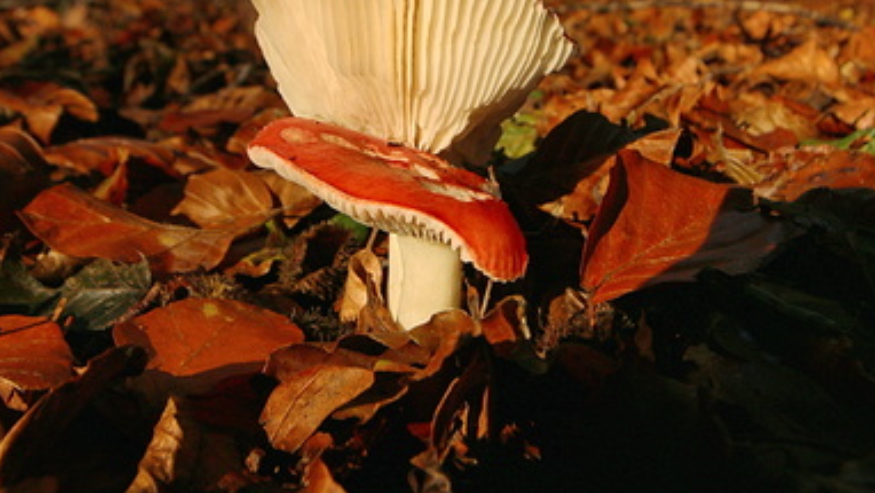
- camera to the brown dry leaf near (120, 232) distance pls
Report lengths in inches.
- 11.4 in
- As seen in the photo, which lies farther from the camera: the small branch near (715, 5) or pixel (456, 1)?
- the small branch near (715, 5)
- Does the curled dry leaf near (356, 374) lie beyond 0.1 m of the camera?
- yes
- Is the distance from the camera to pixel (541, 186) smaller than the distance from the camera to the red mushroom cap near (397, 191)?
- no
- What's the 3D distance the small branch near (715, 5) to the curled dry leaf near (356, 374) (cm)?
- 75.5 cm
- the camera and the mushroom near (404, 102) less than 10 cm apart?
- no
